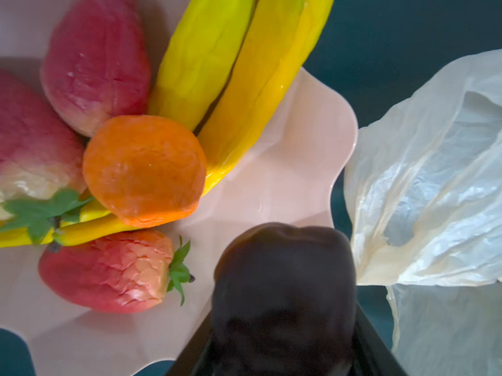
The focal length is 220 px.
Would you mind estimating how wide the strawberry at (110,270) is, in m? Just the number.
0.044
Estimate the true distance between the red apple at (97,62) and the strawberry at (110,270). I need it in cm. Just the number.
10.5
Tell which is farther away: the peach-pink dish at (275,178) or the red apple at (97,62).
peach-pink dish
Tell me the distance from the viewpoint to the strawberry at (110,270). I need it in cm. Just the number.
13.1
